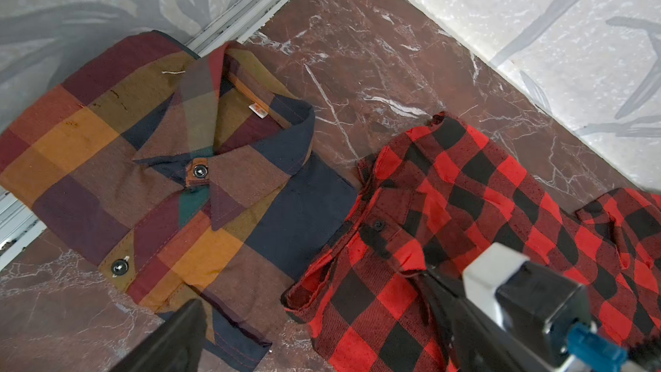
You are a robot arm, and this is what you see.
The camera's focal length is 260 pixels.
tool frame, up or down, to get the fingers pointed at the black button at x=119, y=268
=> In the gripper's own frame, pointing straight at the black button at x=119, y=268 requires the gripper to move down.
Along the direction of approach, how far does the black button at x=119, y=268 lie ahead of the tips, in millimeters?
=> Only counting the approach direction, the black button at x=119, y=268 is forward of the fingertip plane by 102 millimeters.
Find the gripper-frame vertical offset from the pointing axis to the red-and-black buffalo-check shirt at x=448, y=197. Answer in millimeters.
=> For the arm to point straight at the red-and-black buffalo-check shirt at x=448, y=197, its up/down shift in the tool frame is 96 millimeters down.
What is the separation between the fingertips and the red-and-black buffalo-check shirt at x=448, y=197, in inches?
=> The red-and-black buffalo-check shirt at x=448, y=197 is located 11.3 inches from the end effector's fingertips.
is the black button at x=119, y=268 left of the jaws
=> Yes
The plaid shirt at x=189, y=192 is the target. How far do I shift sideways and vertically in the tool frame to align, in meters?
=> In the end effector's frame, pointing the fingers straight at the plaid shirt at x=189, y=192 calls for a shift of 0.129 meters left and 0.043 meters down.
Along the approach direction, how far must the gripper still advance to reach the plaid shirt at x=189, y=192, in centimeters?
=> In the pointing direction, the distance still to close between the jaws and the plaid shirt at x=189, y=192 is 15.0 centimeters.
